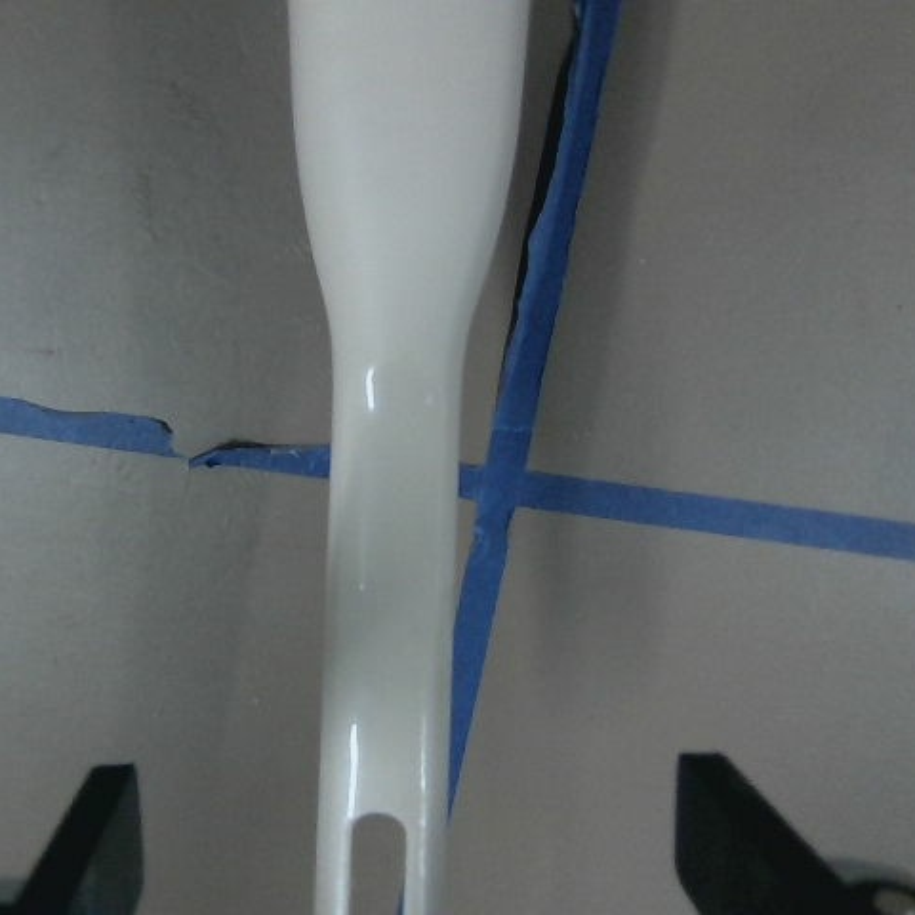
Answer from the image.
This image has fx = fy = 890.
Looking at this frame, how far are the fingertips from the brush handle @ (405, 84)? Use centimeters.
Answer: 11.9 cm
